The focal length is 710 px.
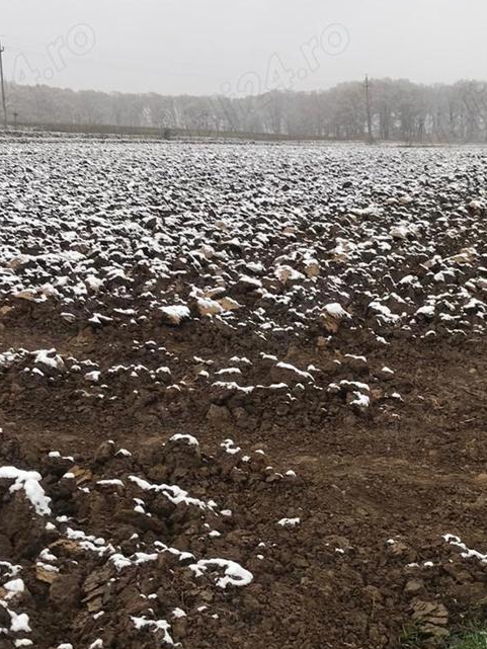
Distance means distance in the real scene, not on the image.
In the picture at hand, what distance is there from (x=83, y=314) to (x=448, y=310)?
4.86m

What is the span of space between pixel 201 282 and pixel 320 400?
408 centimetres

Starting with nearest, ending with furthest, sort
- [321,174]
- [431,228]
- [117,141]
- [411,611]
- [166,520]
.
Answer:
[411,611] → [166,520] → [431,228] → [321,174] → [117,141]

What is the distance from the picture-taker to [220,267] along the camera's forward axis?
11352 millimetres

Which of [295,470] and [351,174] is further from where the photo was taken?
[351,174]

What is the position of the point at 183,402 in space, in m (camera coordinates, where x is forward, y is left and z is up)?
(7.03, 0.57, -0.77)

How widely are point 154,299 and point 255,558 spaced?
572 cm

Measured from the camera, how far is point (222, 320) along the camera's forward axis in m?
9.00

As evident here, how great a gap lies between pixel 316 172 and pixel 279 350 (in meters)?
20.2

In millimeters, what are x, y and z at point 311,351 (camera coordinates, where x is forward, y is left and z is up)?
(8180, -791, -322)

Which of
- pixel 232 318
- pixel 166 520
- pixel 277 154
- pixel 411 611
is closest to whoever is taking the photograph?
pixel 411 611

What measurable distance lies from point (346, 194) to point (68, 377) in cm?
1387

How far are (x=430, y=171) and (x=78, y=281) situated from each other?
21.0 meters

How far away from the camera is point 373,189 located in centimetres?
2130

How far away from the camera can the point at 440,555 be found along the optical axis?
14.8 ft

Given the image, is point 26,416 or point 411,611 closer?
point 411,611

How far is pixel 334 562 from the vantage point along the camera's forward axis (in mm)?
4520

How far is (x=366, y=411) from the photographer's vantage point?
684cm

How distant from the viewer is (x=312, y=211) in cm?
1667

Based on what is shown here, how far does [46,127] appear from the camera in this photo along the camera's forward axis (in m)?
67.8

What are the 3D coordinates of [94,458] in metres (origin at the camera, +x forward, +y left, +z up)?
(5.72, 1.16, -1.07)

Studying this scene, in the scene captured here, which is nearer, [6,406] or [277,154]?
[6,406]

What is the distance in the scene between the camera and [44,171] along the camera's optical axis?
25.6m
